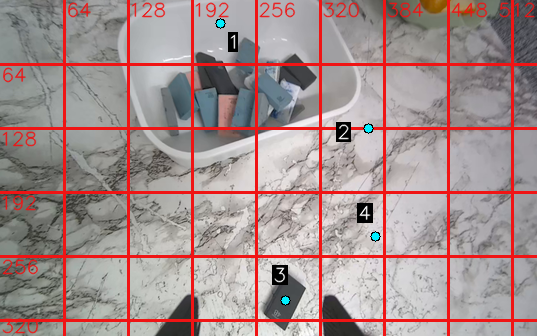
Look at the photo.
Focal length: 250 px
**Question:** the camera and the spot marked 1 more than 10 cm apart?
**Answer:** yes

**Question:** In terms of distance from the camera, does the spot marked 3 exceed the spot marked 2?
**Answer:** no

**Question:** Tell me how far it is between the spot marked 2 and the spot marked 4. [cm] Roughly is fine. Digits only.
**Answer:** 14

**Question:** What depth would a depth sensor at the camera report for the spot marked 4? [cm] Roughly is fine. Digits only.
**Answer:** 31

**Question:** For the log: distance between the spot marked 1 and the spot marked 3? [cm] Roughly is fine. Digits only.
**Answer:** 30

